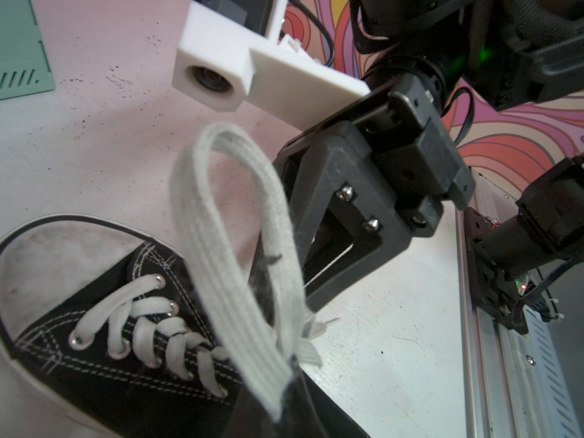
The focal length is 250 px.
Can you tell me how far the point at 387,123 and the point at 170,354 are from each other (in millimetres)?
143

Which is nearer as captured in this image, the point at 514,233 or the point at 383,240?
the point at 383,240

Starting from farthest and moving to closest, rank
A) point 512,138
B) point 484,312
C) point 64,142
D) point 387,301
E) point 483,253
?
1. point 512,138
2. point 483,253
3. point 484,312
4. point 387,301
5. point 64,142

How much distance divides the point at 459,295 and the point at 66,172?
0.417m

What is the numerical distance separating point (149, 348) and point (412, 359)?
0.220m

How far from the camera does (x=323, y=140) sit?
11.7 centimetres

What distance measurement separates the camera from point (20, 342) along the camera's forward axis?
0.092 meters

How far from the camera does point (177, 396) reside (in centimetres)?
11.5

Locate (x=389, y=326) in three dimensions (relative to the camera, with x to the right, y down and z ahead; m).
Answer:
(0.090, 0.093, 0.239)

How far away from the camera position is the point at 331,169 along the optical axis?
0.369 feet

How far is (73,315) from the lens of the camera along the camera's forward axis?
10.1cm

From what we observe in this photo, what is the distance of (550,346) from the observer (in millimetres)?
331

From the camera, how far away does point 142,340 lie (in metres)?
0.110

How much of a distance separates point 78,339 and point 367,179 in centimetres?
14.5

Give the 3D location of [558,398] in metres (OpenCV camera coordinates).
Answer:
(0.280, 0.178, 0.285)

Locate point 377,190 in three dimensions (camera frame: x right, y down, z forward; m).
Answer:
(0.041, -0.013, 0.123)

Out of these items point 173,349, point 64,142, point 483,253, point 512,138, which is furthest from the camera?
point 512,138

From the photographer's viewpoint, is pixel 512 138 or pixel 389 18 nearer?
pixel 389 18

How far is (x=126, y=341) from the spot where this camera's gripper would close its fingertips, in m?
0.070

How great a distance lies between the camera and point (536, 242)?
12.57 inches

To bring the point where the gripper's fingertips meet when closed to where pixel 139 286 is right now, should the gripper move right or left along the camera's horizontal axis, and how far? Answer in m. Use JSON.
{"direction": "left", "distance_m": 0.069}

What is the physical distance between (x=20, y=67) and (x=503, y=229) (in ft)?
1.801

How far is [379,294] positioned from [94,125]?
312 mm

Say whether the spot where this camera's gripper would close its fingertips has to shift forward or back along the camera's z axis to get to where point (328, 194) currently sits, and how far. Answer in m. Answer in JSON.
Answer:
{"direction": "forward", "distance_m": 0.019}

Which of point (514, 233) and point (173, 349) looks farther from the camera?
point (514, 233)

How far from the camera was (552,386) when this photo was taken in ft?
0.959

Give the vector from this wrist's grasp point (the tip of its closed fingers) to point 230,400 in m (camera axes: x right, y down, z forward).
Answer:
(-0.023, 0.034, 0.023)
